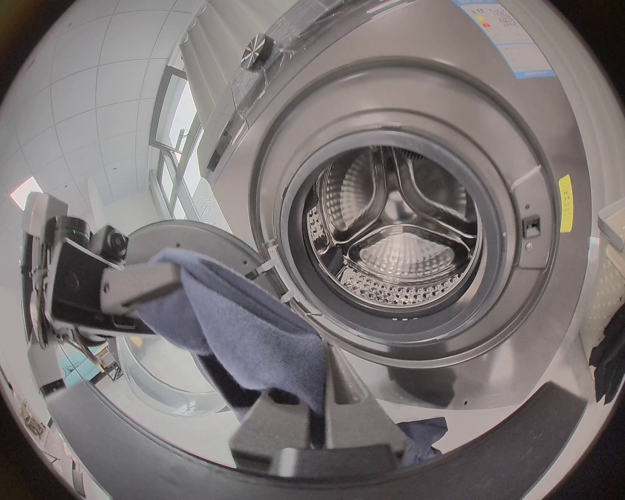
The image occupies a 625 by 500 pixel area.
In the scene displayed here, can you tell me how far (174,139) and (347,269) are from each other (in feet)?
10.109

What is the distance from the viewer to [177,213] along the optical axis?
274.4cm

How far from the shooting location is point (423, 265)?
1.524 ft

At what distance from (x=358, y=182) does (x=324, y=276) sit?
30.6cm

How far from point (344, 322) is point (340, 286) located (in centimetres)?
8.6

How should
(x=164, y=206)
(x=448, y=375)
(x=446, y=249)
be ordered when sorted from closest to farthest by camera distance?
(x=448, y=375) → (x=446, y=249) → (x=164, y=206)

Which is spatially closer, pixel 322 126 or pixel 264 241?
pixel 322 126

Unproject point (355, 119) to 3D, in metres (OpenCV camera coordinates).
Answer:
(0.048, -0.145, 0.155)

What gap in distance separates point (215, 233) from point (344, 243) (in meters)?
0.424

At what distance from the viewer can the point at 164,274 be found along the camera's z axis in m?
0.078

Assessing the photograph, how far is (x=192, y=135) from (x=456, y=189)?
2.520 m

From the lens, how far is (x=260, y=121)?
0.204m

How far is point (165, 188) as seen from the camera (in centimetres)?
261.5

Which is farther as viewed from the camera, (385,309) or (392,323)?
(385,309)

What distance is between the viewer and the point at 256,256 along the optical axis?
32.7cm

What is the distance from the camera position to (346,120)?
161mm

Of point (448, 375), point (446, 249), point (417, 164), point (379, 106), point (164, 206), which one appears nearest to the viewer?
point (379, 106)

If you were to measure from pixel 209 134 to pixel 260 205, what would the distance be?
0.666 ft

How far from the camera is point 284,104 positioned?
0.176 metres

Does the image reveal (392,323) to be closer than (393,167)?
Yes

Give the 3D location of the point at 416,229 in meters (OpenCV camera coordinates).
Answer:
(0.295, -0.060, 0.432)

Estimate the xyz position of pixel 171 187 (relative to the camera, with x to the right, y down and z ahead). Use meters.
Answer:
(-2.590, -1.141, 2.394)

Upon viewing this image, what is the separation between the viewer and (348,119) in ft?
0.524
